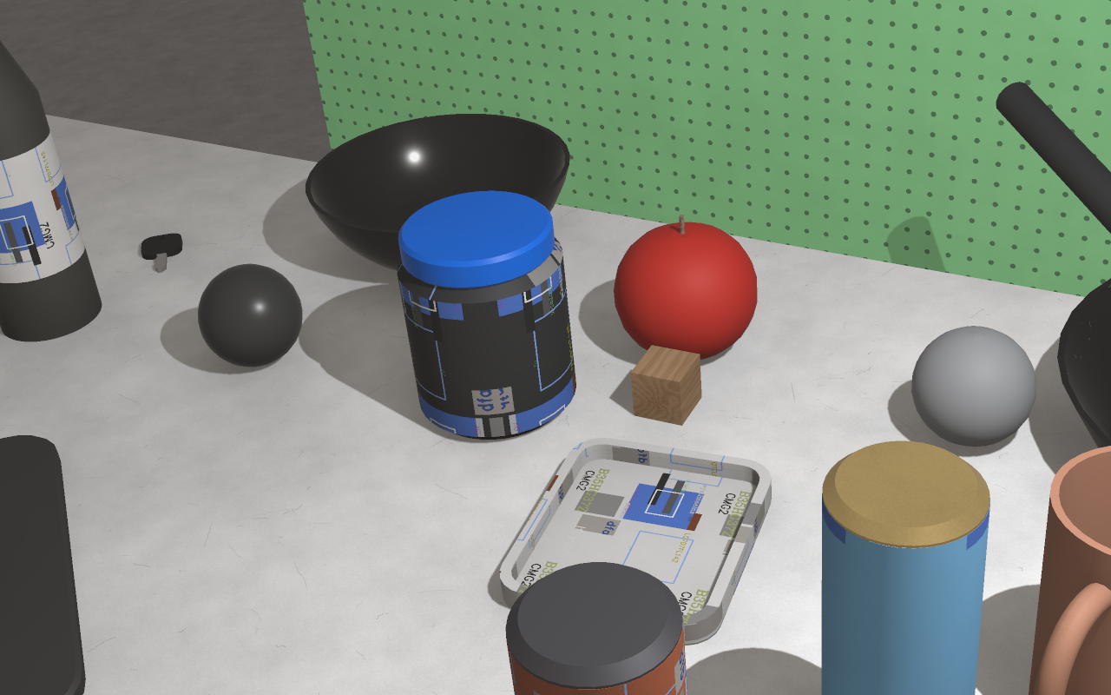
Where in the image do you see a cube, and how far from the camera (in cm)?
(667,385), 73.6 cm

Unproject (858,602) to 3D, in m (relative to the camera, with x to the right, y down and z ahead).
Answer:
(0.098, 0.082, 0.482)

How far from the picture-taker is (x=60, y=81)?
3.900 m

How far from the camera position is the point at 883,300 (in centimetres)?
82.7

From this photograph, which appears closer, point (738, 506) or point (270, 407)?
point (738, 506)

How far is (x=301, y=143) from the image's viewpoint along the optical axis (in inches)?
134.55

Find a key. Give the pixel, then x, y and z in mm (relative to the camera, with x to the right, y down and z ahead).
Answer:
(161,248), at (-252, -63, 953)

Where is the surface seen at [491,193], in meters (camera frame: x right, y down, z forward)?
(-0.032, -0.078, 0.752)

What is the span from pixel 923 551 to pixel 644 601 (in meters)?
0.090

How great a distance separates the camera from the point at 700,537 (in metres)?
0.668

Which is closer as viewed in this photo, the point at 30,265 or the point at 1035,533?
the point at 1035,533

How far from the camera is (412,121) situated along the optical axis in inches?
37.93

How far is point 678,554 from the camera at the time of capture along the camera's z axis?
0.660 metres

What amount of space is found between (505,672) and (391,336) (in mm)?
280

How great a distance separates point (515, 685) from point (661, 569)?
21.3 cm

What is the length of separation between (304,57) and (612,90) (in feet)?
8.889

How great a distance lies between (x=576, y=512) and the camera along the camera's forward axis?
0.691 metres

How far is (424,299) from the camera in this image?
71.0 cm

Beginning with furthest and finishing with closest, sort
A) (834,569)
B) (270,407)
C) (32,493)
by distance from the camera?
(270,407) > (32,493) > (834,569)
